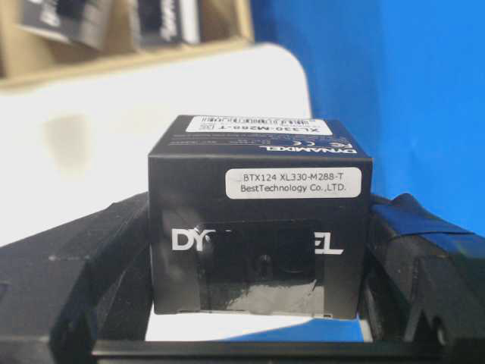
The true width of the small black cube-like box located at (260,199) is 6 cm.
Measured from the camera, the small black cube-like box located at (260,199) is 12 cm away.
